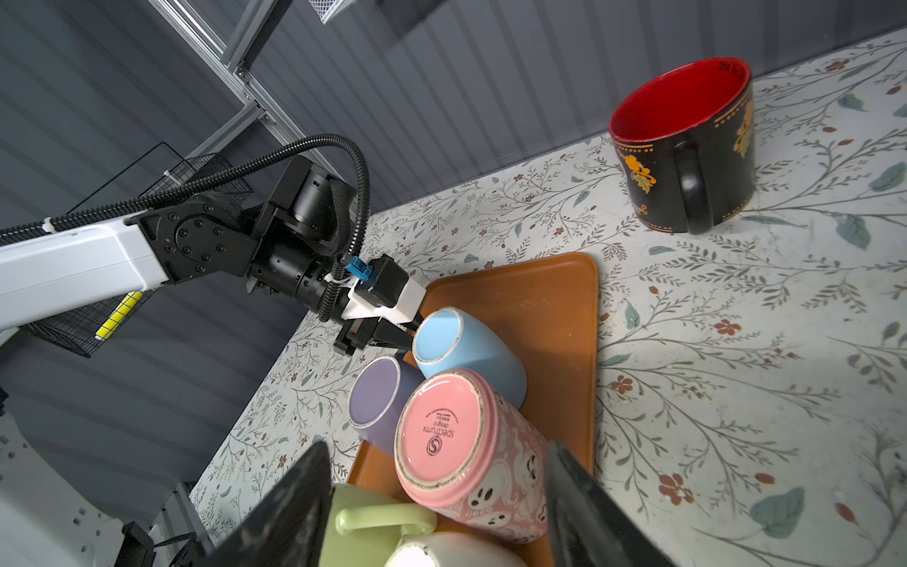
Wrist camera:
### If a scanner read the photo column by column starting from the left, which would it reach first: the pink mug located at (467, 447) or the black mug located at (672, 164)?
The pink mug.

### In a NumPy image array indexed as img[row, col] with row 0 at the top, is the row index of the pink mug located at (467, 447) larger than that of the black mug located at (672, 164)?
Yes.

### If pixels are streamed from the bottom row upward, does the black mug located at (672, 164) arrive after the blue mug located at (455, 341)?
Yes.

### Slicing the image top to bottom at a point between the black mug located at (672, 164) and the blue mug located at (455, 341), would the blue mug located at (455, 341) be in the left or right half?
Left.

